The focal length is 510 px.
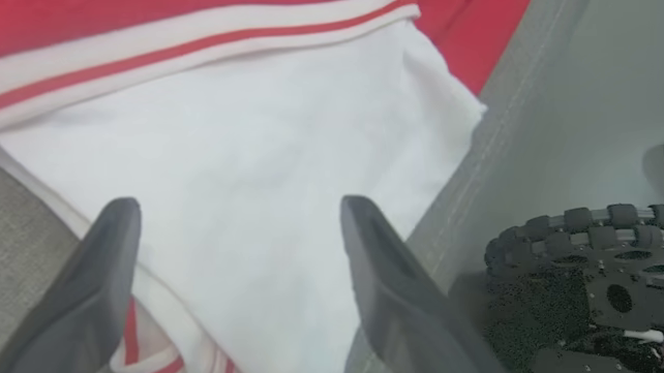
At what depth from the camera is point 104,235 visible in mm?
86

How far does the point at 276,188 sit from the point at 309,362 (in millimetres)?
52

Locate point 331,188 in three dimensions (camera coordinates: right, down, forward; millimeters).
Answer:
(0, 1, 169)

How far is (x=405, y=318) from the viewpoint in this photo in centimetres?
7.8

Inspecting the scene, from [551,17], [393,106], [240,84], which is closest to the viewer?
[240,84]

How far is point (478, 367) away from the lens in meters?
0.071

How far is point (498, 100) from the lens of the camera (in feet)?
0.773

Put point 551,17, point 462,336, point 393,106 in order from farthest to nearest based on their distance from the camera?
point 551,17 → point 393,106 → point 462,336

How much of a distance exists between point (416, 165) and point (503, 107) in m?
0.072

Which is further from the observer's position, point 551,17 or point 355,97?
point 551,17

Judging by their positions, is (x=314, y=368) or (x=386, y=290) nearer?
(x=386, y=290)

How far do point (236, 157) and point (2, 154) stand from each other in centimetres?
6.7

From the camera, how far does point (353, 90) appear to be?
0.183m

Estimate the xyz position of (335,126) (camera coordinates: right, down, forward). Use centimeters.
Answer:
(0.1, -2.1, 17.6)

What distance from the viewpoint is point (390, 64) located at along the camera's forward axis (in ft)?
0.631

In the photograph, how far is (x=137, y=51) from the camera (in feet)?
0.483

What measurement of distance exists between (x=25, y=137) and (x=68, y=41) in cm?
3.1

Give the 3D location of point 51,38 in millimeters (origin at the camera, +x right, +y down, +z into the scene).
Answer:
(-79, -42, 132)

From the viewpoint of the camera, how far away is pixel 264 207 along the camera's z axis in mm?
155

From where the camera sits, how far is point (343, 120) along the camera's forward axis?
0.586 feet

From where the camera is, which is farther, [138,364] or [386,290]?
[138,364]

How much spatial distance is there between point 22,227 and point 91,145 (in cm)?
3.2

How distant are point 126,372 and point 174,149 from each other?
0.063 m
